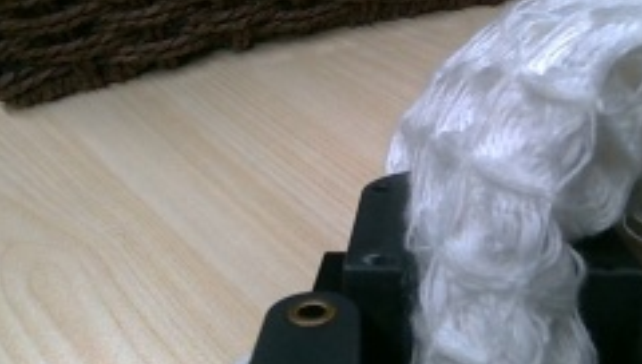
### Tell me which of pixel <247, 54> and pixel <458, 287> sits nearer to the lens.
pixel <458, 287>

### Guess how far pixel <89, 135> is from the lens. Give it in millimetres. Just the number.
214

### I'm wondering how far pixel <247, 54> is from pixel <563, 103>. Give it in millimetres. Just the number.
174

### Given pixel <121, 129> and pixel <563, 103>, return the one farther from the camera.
pixel <121, 129>

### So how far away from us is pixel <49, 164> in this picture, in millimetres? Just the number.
207

